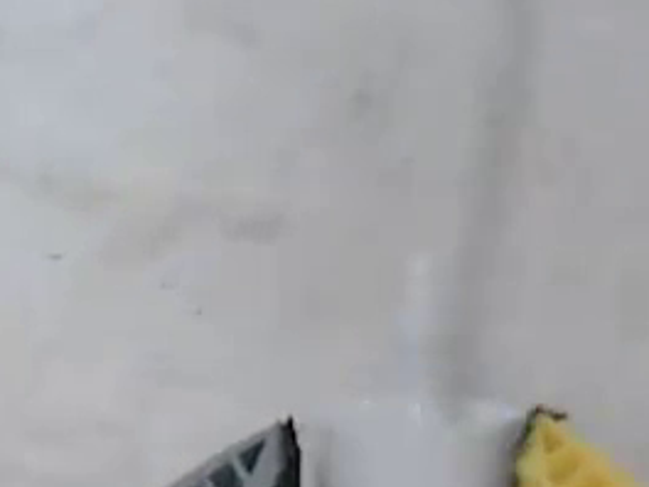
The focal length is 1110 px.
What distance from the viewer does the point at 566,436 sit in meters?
0.122

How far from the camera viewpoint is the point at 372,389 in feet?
0.470

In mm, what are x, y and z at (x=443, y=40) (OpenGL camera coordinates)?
(16, 27, -146)

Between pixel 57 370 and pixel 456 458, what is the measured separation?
6.1 centimetres

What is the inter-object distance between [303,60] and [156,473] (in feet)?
0.193

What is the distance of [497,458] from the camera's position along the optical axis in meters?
0.124

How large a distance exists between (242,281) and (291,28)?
0.035 metres

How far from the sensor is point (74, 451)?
0.152 m

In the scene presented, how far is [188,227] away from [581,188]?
53mm

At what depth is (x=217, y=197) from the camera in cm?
15.1

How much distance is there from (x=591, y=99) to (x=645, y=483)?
1.91 inches

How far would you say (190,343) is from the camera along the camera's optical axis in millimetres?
150

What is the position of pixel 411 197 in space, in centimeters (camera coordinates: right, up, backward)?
(1.1, 0.6, -14.5)

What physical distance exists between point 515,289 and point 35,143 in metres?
0.070

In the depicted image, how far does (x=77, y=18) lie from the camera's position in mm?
159

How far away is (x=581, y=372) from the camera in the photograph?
137 mm

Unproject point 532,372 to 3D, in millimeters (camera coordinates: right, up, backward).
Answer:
(26, -16, -138)

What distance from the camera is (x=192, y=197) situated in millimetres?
152
